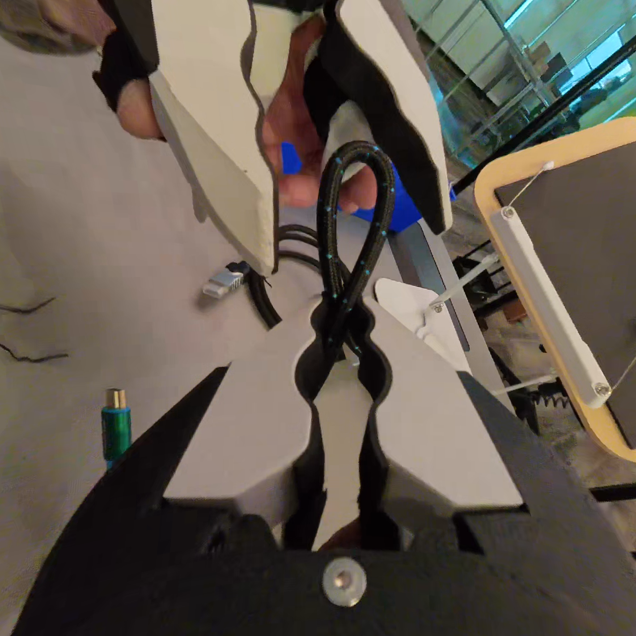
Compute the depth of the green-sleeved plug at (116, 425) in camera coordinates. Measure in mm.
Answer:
177
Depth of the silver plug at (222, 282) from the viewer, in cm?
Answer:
31.0
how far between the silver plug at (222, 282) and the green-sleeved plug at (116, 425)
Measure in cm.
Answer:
15.6
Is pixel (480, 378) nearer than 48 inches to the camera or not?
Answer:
yes
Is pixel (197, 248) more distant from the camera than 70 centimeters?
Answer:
no
